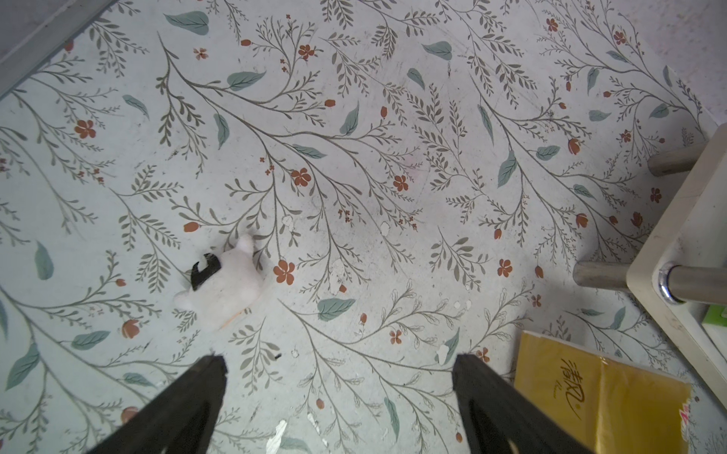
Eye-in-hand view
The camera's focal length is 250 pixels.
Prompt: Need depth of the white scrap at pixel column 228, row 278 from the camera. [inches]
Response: 6.9

